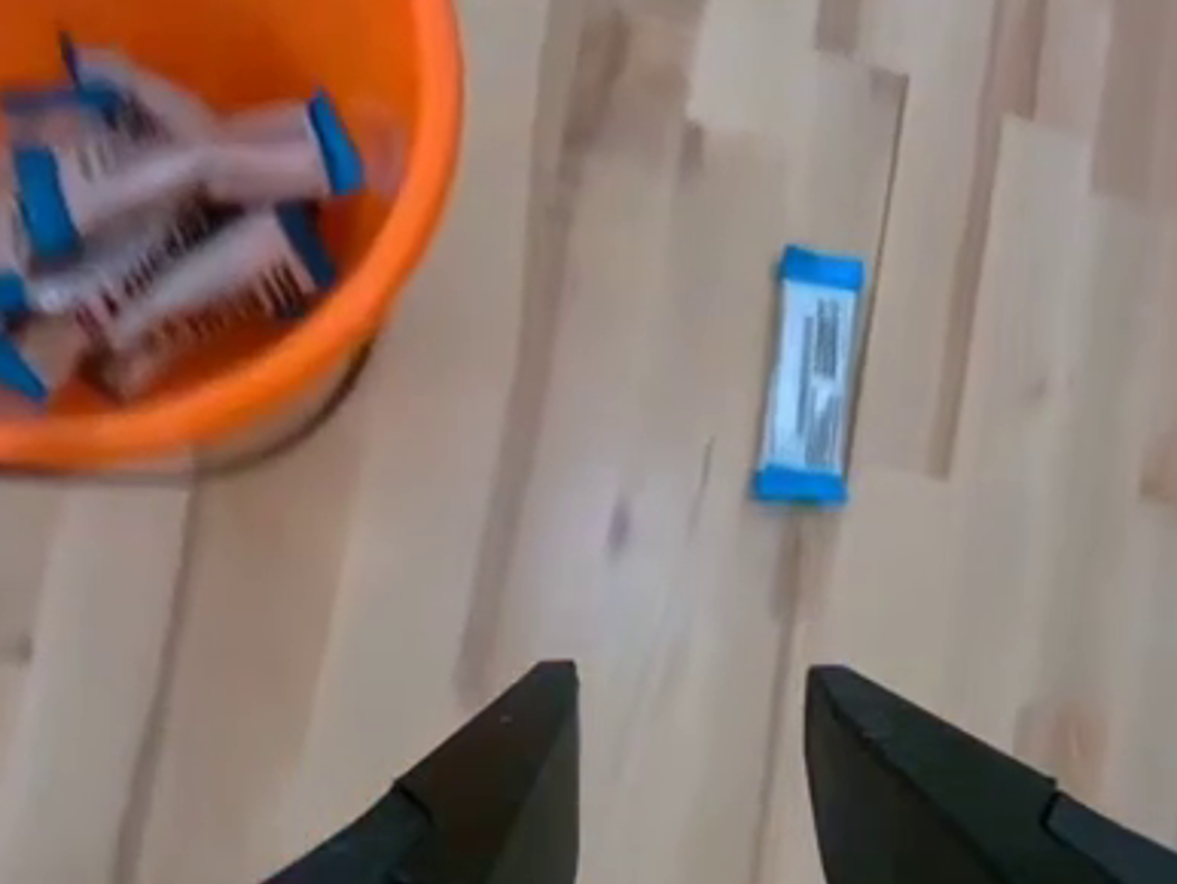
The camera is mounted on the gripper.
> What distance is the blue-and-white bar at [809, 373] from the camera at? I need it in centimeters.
36.4cm
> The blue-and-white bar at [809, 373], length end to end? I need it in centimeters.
9.6cm
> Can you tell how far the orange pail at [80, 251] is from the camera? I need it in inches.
10.6in
